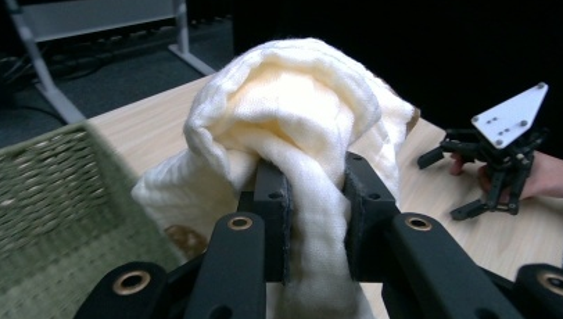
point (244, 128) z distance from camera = 0.096 metres
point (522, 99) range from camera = 0.348 metres
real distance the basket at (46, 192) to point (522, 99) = 0.516 metres
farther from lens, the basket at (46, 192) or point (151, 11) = point (151, 11)
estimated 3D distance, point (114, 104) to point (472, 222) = 1.565 metres
